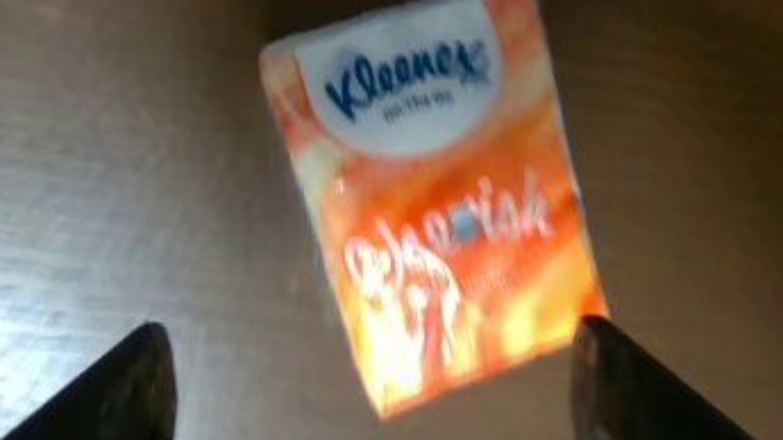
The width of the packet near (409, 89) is 50 mm.
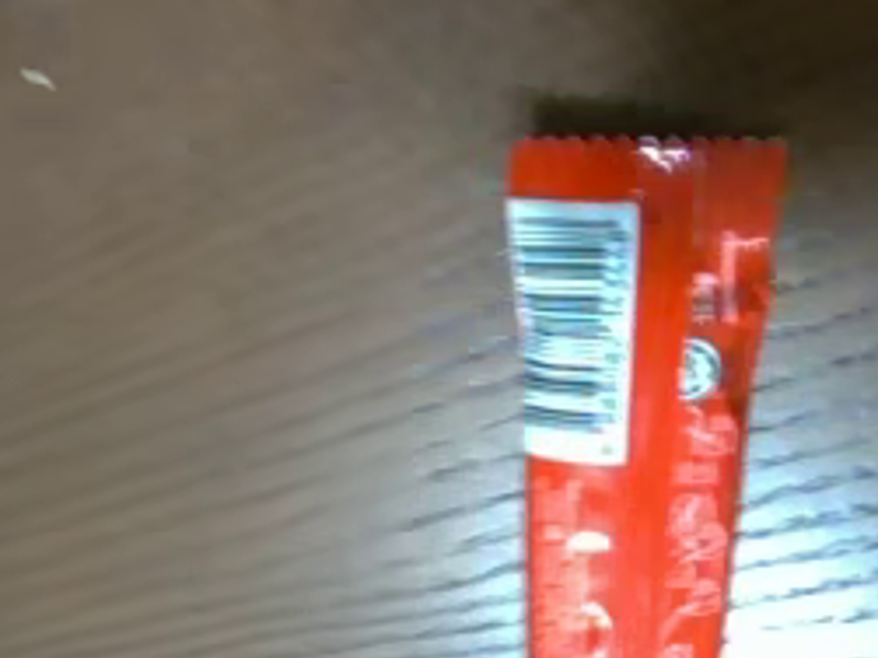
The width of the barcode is 14 mm.
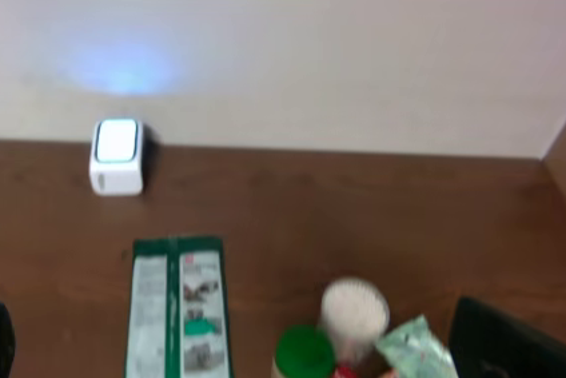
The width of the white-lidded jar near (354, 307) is 84 mm.
